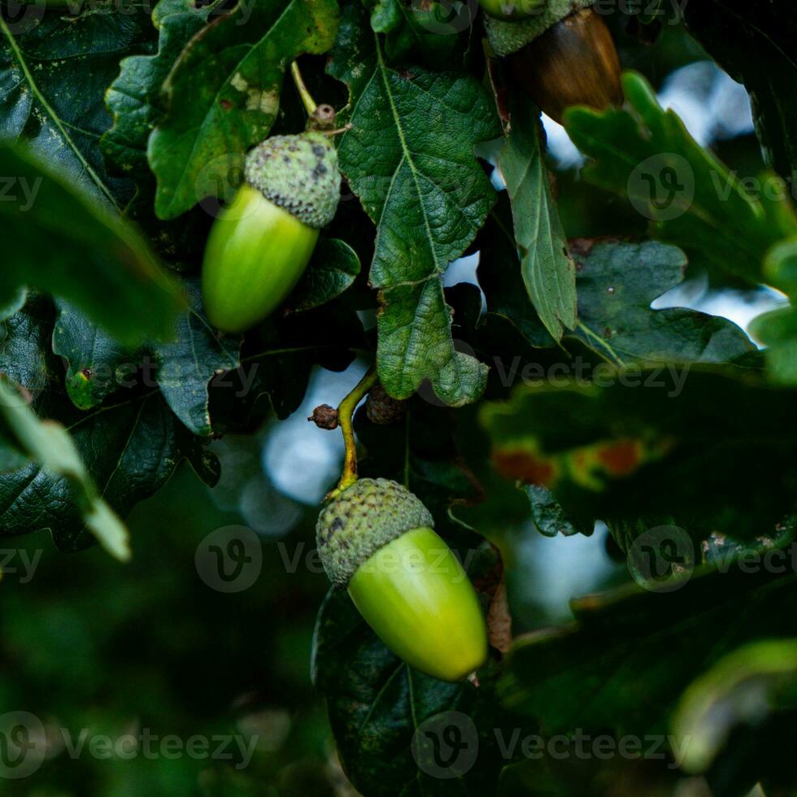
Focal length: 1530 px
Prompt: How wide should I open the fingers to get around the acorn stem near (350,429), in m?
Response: Somewhere near 0.003 meters.

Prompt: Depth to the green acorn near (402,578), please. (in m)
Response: The camera is 0.203 meters from the green acorn near (402,578).

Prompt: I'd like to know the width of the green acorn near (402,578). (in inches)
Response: About 0.6 inches.

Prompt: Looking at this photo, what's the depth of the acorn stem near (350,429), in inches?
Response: Around 8.7 inches.

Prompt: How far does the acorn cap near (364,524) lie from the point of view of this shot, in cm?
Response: It's 20.8 centimeters away.

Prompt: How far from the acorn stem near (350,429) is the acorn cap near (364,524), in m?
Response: Approximately 0.018 meters.

